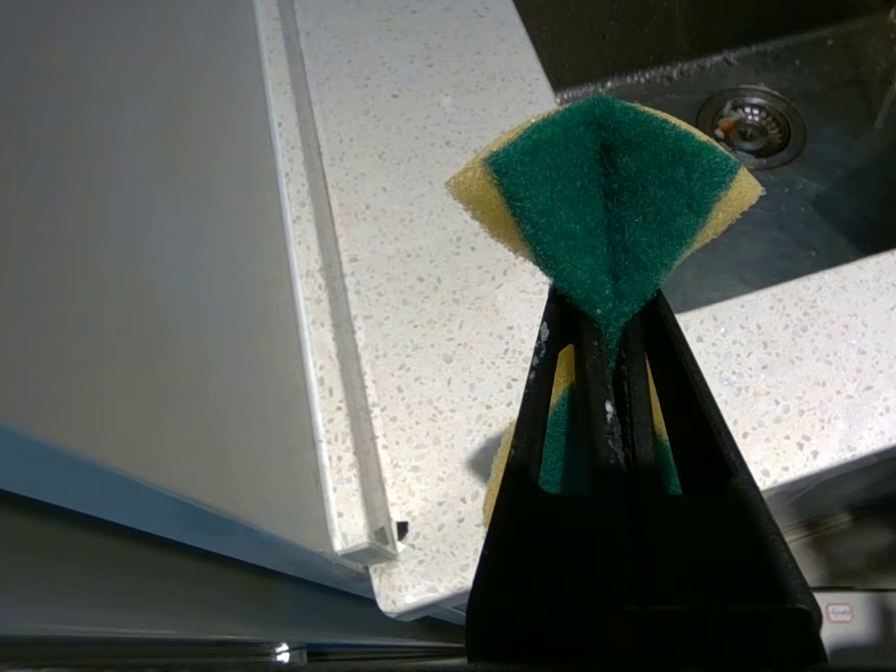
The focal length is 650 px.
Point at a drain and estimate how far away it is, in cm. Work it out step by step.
Pixel: (747, 117)
Endpoints: (717, 92), (795, 156)
Apparent size = √((795 - 717)² + (156 - 92)²) = 101 px
True size ≈ 11.5 cm
Distance = focal length × true size / apparent size = 650 × 11.5 / 101 = 74.0 cm
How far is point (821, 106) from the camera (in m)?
0.718
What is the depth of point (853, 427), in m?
0.325
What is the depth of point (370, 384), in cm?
33.6
